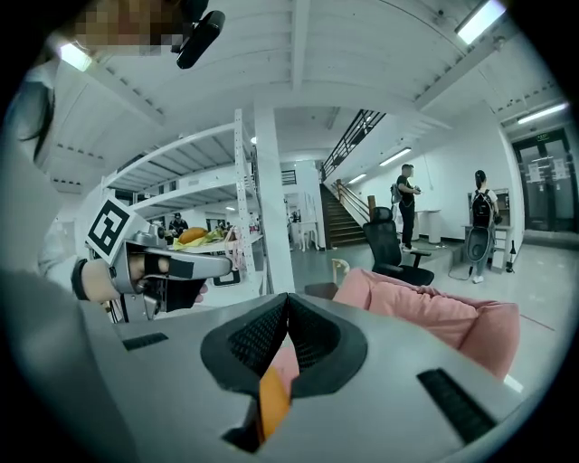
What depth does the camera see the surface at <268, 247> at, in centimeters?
127.7 centimeters.
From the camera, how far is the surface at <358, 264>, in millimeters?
2394 millimeters.
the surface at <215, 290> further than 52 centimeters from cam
Yes.
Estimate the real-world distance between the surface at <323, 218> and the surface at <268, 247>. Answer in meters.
2.328 meters.
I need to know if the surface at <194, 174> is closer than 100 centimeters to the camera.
No.
